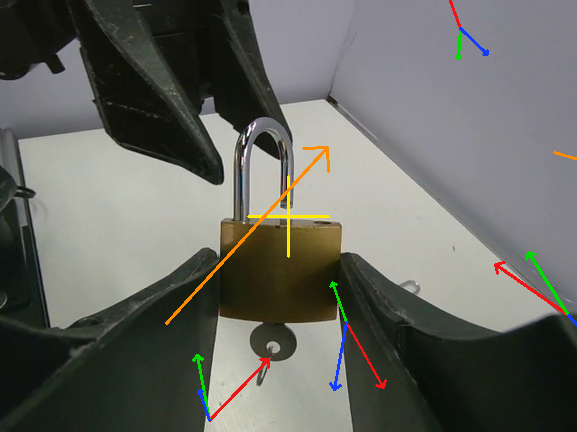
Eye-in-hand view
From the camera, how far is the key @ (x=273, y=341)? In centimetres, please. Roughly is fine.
14 cm
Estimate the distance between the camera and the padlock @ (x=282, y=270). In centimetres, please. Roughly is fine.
14 cm
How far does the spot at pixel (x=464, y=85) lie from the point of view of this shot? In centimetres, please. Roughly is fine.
67 cm
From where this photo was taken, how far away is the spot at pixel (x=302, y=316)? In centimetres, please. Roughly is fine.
14 cm
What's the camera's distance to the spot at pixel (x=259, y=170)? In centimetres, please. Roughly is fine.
70 cm
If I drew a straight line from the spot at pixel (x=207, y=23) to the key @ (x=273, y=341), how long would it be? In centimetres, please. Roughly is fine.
17 cm
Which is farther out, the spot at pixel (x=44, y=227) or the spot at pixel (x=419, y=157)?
the spot at pixel (x=419, y=157)
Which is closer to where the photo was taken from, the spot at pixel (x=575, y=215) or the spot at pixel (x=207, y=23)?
the spot at pixel (x=207, y=23)
